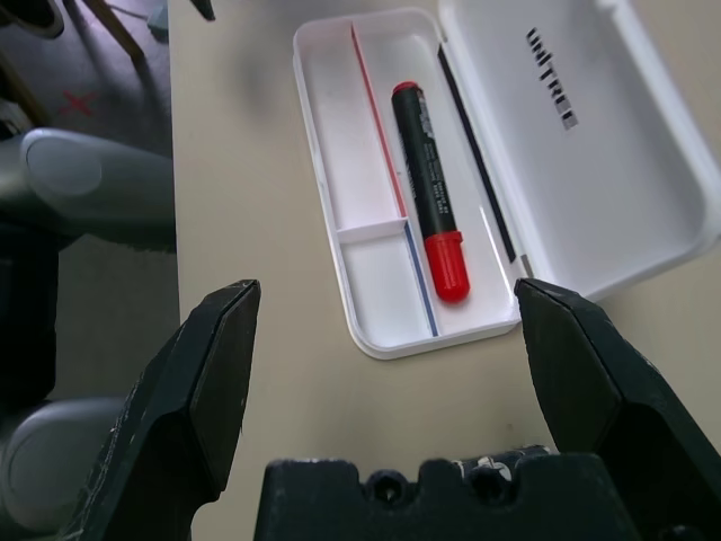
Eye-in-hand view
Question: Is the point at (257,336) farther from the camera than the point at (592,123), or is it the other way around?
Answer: The point at (257,336).

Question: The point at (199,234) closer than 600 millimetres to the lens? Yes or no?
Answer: Yes.

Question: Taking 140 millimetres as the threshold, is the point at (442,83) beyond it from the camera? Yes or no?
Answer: Yes.

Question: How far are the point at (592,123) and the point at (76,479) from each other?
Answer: 375 millimetres.

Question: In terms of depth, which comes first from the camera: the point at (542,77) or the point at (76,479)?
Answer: The point at (542,77).

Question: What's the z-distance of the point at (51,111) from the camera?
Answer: 1172 millimetres.

